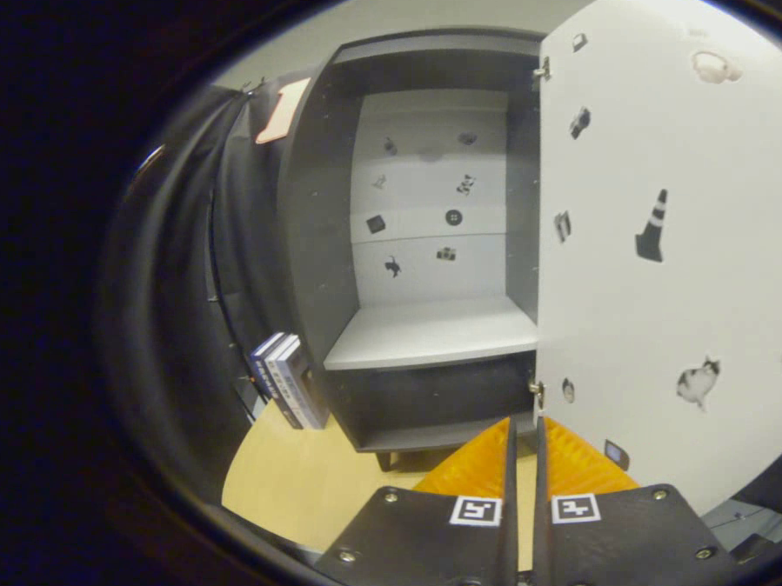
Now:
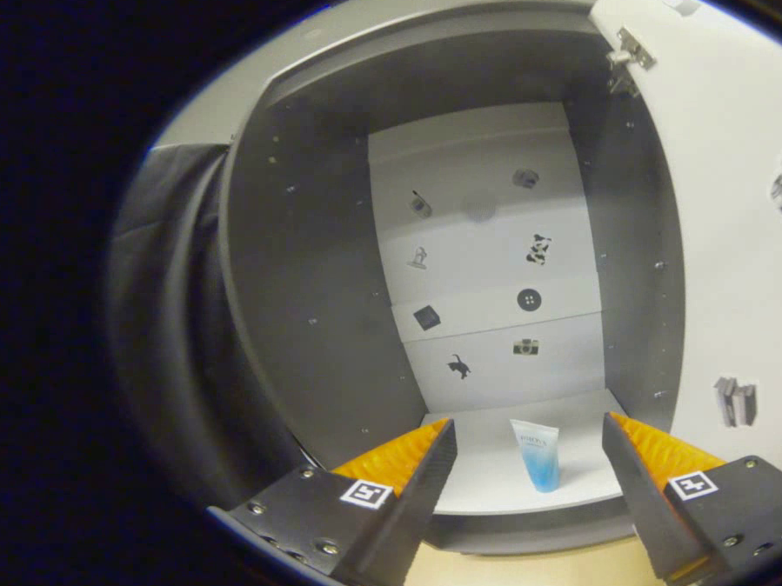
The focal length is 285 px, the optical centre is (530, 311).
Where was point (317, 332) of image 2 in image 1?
[315, 207]
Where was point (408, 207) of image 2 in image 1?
[381, 147]
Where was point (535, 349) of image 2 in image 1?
[453, 256]
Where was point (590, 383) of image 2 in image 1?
[491, 288]
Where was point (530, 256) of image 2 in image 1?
[459, 188]
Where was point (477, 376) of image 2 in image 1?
[405, 275]
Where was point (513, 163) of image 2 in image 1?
[461, 128]
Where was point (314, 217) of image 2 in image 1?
[330, 138]
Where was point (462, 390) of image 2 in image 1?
[392, 286]
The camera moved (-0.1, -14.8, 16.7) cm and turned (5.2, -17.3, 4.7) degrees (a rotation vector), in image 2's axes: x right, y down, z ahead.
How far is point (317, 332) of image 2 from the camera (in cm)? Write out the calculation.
In image 1: (315, 207)
Lens distortion: too large to triangulate
Estimated depth ≈ 23.9 cm
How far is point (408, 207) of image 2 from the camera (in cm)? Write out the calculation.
In image 1: (381, 147)
Lens distortion: too large to triangulate
Estimated depth ≈ 40.8 cm
